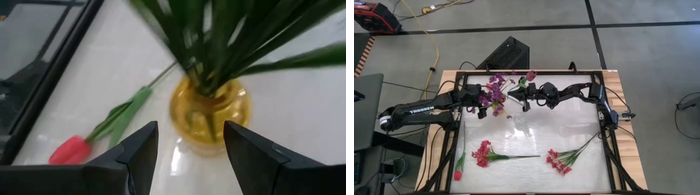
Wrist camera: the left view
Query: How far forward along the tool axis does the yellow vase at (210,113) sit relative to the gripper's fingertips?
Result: Roughly 0.011 meters ahead of the tips.
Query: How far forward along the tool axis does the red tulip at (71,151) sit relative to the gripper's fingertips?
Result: Roughly 0.083 meters ahead of the tips.
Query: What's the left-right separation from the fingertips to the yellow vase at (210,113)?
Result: Roughly 0.014 meters right for the yellow vase at (210,113).
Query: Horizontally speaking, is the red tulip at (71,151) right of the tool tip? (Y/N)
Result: N
